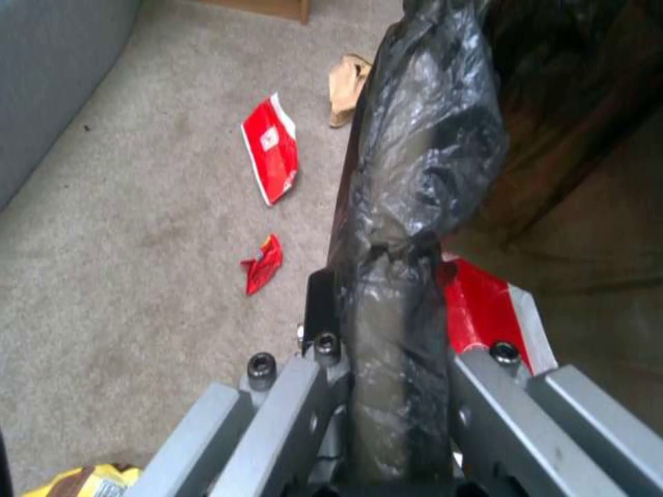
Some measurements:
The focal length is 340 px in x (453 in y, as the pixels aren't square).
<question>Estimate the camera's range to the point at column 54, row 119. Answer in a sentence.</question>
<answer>The distance between the lens and the point at column 54, row 119 is 21.1 inches.</answer>
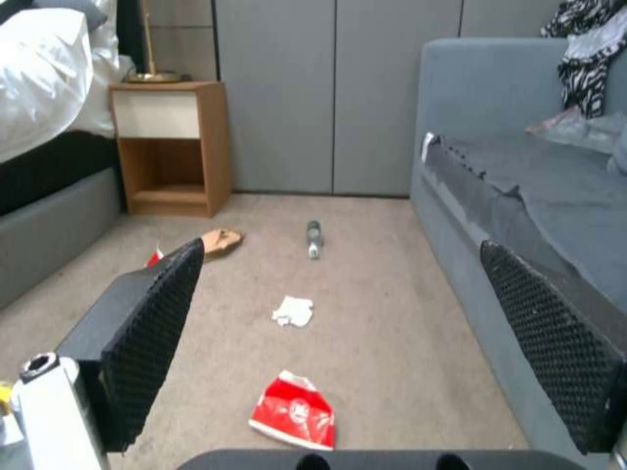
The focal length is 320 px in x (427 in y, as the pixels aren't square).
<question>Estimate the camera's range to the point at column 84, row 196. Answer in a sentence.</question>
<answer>The distance between the lens and the point at column 84, row 196 is 45.3 inches.</answer>
